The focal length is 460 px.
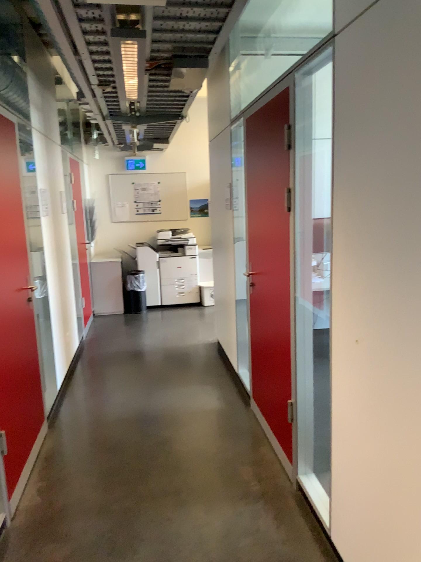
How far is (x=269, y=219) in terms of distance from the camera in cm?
263

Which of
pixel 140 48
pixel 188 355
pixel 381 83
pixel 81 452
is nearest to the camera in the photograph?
pixel 381 83

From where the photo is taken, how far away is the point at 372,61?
1.43 m

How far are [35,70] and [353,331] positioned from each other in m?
3.21

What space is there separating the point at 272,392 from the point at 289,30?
3.24 m

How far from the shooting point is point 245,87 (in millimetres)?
3639

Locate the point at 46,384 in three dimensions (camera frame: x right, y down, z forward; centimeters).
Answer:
(-120, 80, 342)

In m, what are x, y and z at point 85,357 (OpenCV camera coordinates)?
(-1.27, 0.85, 4.75)

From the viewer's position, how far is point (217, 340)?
4949 millimetres

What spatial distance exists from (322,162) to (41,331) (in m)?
2.27

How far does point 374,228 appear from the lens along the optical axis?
1.48 m

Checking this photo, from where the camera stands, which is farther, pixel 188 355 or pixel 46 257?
pixel 188 355

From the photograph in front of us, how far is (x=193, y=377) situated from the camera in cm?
418

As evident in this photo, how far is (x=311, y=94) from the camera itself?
2209 millimetres

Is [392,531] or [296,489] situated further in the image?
[296,489]

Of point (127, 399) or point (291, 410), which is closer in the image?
point (291, 410)

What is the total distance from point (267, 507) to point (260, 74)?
2907mm

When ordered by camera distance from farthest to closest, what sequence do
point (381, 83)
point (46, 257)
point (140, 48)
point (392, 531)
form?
1. point (46, 257)
2. point (140, 48)
3. point (392, 531)
4. point (381, 83)

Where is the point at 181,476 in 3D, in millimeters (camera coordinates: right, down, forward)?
(-160, 1165, 2691)

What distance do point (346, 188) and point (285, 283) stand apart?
0.89 metres

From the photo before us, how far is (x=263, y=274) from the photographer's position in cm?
279

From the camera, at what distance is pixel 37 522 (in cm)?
234

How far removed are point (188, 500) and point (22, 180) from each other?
85.0 inches
